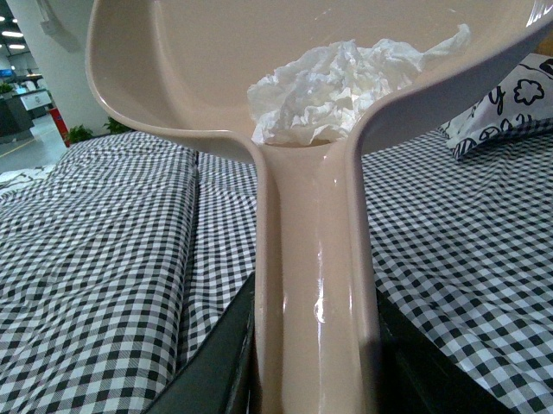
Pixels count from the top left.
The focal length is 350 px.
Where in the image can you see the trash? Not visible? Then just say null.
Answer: x=333, y=86
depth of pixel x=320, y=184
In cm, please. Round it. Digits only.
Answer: 10
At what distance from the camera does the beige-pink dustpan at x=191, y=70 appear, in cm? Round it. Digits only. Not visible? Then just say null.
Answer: 21
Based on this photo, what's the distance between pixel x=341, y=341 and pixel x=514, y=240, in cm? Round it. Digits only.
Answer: 55
